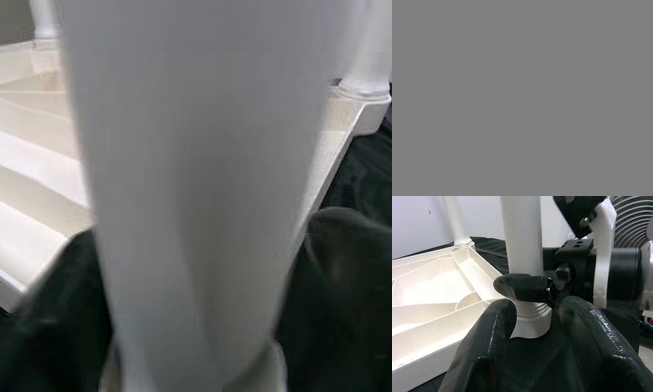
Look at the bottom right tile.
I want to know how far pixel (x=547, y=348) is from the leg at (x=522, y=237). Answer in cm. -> 12.7 cm
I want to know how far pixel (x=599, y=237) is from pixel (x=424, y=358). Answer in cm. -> 17.2 cm
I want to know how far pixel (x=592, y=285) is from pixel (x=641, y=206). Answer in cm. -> 34.2 cm
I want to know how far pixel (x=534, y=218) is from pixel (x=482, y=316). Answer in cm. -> 11.2 cm
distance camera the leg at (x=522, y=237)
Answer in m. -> 0.152 m
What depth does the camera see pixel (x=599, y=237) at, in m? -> 0.117 m
